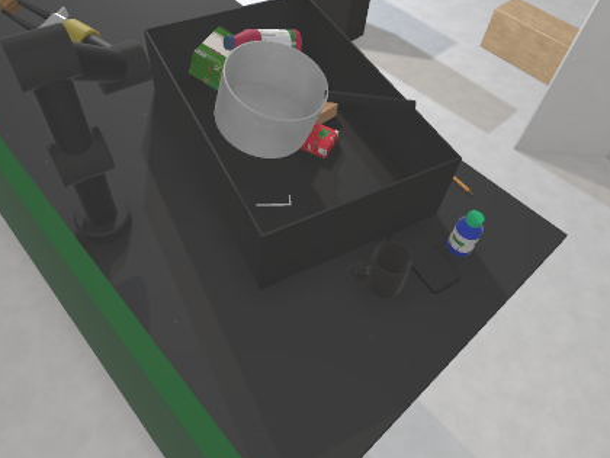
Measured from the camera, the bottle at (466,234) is 96.8 centimeters away.
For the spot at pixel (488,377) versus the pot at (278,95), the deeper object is the spot at pixel (488,377).
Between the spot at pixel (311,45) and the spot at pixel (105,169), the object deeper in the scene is the spot at pixel (311,45).
